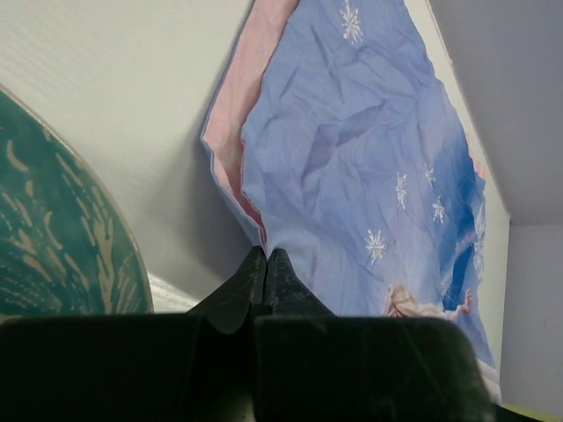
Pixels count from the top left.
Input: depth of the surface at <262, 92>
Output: approximately 22.3 centimetres
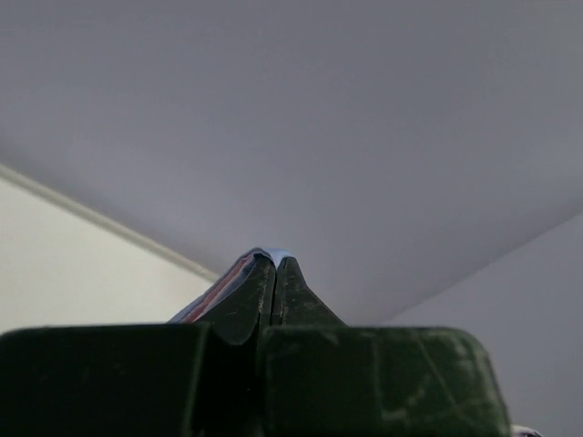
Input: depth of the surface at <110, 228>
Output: approximately 61.6 centimetres
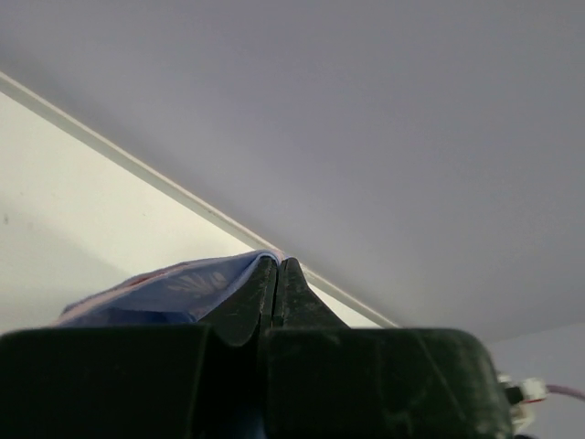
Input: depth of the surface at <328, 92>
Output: approximately 41.1 centimetres
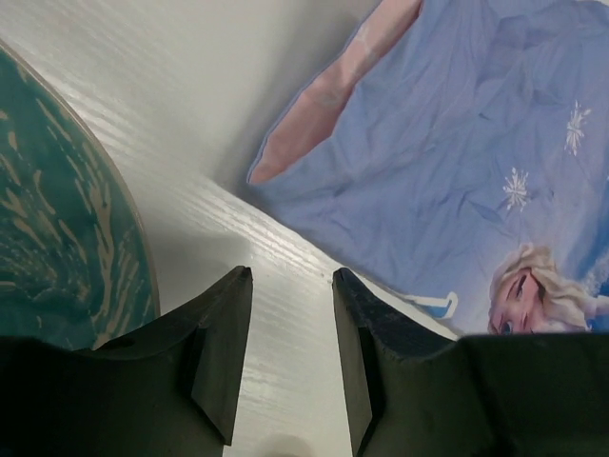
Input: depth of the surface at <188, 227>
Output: approximately 15.0 centimetres
